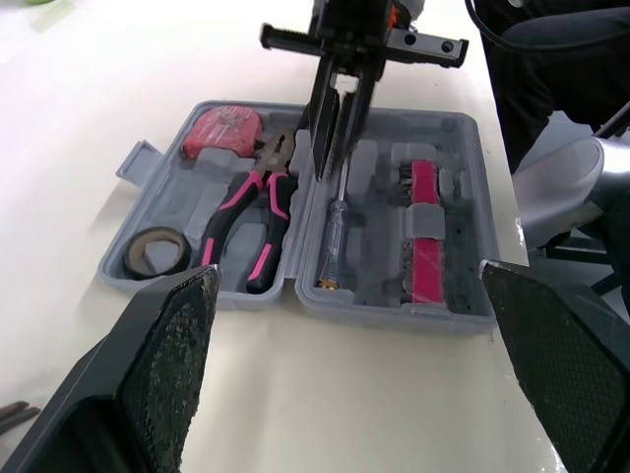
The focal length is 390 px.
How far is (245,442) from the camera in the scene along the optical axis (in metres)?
0.189

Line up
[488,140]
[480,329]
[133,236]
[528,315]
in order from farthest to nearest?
[488,140]
[133,236]
[480,329]
[528,315]

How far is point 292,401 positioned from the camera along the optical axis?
199mm

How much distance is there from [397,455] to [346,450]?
0.024m

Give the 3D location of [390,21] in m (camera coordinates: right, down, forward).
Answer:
(0.038, -0.116, 0.198)

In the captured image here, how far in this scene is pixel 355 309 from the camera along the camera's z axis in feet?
0.688

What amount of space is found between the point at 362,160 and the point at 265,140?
8.5 centimetres

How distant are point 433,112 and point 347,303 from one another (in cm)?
18.9

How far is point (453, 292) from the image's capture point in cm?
22.8

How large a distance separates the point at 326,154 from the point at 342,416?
0.140 meters

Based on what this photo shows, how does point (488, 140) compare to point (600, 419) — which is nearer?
point (600, 419)

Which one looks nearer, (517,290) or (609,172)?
(517,290)

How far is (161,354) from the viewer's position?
2.60 inches

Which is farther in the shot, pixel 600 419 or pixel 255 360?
pixel 255 360

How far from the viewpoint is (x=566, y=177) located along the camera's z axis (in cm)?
39.2

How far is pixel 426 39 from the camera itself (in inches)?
7.67

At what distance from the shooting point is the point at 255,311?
0.229 m

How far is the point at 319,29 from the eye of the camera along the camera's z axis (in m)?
0.204

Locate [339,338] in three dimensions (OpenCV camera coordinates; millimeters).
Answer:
(12, 54, 218)

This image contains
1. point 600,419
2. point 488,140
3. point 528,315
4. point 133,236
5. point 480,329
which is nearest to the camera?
point 600,419

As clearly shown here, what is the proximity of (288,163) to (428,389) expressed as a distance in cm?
18.5

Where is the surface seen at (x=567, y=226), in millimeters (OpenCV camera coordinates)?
(270, -18, 412)
